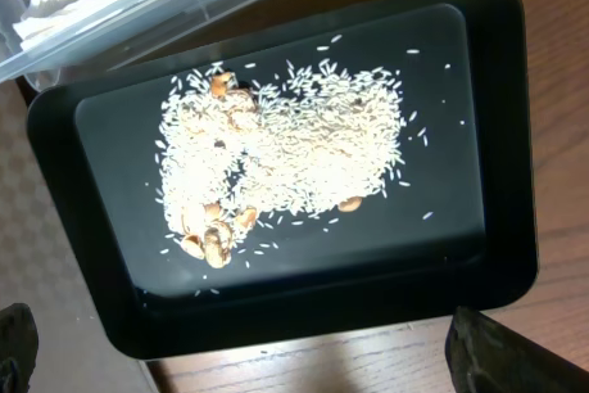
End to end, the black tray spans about 275 mm.
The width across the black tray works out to 191 mm.
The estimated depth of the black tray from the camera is 287 mm.
